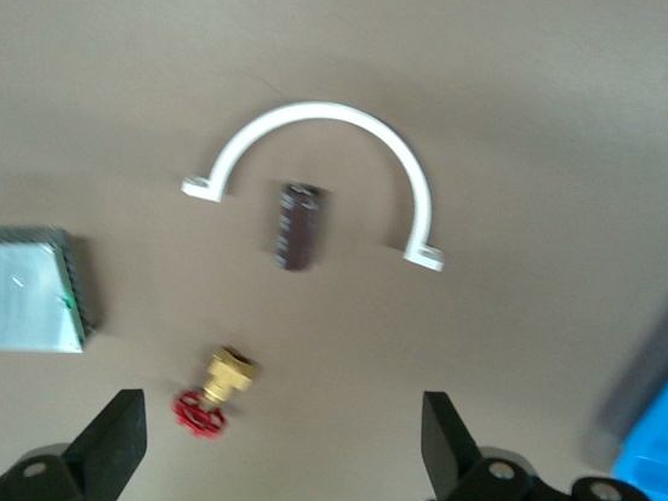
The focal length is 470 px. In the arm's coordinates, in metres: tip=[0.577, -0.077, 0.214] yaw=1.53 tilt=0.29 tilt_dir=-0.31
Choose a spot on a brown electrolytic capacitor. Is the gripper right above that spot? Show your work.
Brown electrolytic capacitor: pixel (298, 225)
Spot straight below the gripper: (321, 218)
Error right in the image ≈ -0.015 m
Error up in the image ≈ 0.003 m
Image right, in the arm's axes = (cos(yaw), sin(yaw)) = (cos(1.53), sin(1.53)) = (0.041, 0.999)
Image up, in the arm's axes = (-sin(yaw), cos(yaw)) = (-0.999, 0.041)
Move = error right × image right + error up × image up = -0.015 × (0.041, 0.999) + 0.003 × (-0.999, 0.041) = (-0.004, -0.015) m
Target = tip + move = (0.577, -0.077) + (-0.004, -0.015) = (0.573, -0.092) m
Distance to move = √((-0.004)² + (-0.015)²) = 0.016 m
Lined up (within 0.02 m)? 0.016 < 0.02, so yes
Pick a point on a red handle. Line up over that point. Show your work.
Red handle: pixel (200, 416)
Spot straight below the gripper: (321, 218)
Error right in the image ≈ -0.109 m
Error up in the image ≈ -0.180 m
Image right, in the arm's axes = (cos(yaw), sin(yaw)) = (cos(1.53), sin(1.53)) = (0.041, 0.999)
Image up, in the arm's axes = (-sin(yaw), cos(yaw)) = (-0.999, 0.041)
Move = error right × image right + error up × image up = -0.109 × (0.041, 0.999) + (-0.180) × (-0.999, 0.041) = (0.175, -0.116) m
Target = tip + move = (0.577, -0.077) + (0.175, -0.116) = (0.752, -0.193) m
Distance to move = √(0.175² + (-0.116)²) = 0.210 m
Lined up before the move (within 0.02 m)? 0.210 ≥ 0.02, so no
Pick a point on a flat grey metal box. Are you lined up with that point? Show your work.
Flat grey metal box: pixel (4, 290)
Spot straight below the gripper: (321, 218)
Error right in the image ≈ -0.255 m
Error up in the image ≈ -0.051 m
Image right, in the arm's axes = (cos(yaw), sin(yaw)) = (cos(1.53), sin(1.53)) = (0.041, 0.999)
Image up, in the arm's axes = (-sin(yaw), cos(yaw)) = (-0.999, 0.041)
Move = error right × image right + error up × image up = -0.255 × (0.041, 0.999) + (-0.051) × (-0.999, 0.041) = (0.040, -0.257) m
Target = tip + move = (0.577, -0.077) + (0.040, -0.257) = (0.617, -0.334) m
Distance to move = √(0.040² + (-0.257)²) = 0.260 m
Lined up (within 0.02 m)? 0.260 ≥ 0.02, so no
